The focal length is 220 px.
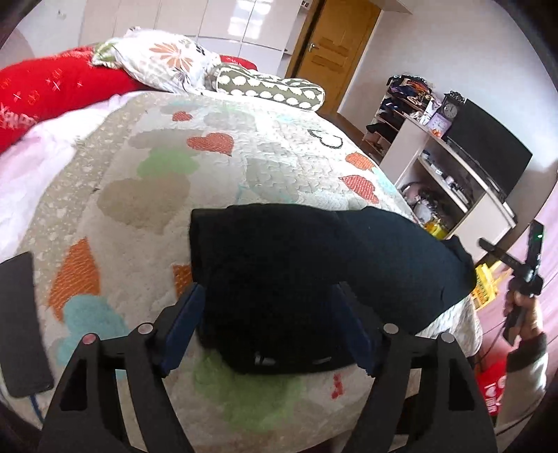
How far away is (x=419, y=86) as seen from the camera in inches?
51.92

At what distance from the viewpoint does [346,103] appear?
2.729m

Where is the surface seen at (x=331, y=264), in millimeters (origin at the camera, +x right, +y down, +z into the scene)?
(65, 38, 215)

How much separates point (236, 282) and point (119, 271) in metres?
0.118

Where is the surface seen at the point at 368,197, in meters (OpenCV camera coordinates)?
(0.198, -0.061, 0.393)

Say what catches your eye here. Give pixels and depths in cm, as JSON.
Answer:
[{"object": "quilted bed", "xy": [216, 167], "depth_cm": 32.3}]

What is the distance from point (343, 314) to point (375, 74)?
3.227m

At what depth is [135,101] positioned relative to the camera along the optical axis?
1.418ft

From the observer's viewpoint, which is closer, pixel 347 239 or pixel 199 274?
pixel 199 274

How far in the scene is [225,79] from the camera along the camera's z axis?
57.4 centimetres

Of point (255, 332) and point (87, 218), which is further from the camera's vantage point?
point (87, 218)

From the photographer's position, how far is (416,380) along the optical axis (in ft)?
0.534

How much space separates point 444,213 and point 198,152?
5.837 feet

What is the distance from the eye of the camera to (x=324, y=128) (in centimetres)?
61.1

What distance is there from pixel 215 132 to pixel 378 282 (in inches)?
15.63

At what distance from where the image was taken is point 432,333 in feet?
0.723

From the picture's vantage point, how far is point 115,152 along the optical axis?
287mm

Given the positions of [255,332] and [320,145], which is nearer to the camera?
[255,332]
